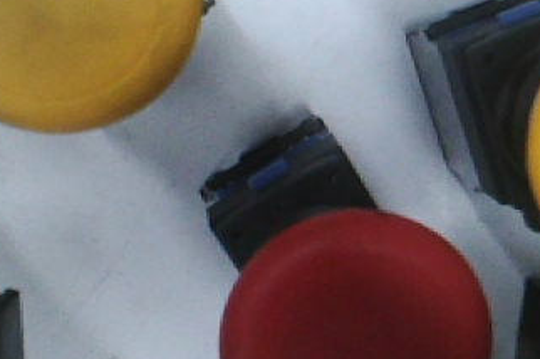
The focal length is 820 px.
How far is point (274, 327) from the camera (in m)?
0.112
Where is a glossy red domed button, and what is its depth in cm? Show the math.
Location: (358, 322)
Endpoints: (222, 340), (490, 340)
Span in pixels = 490 - 222 = 268 px
Physical span ≈ 3.7 cm
Distance from the camera = focal length * physical span / span in pixels = 820 * 3.7 / 268 = 11.3 cm
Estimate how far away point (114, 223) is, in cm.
18.4
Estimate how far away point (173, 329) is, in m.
0.190
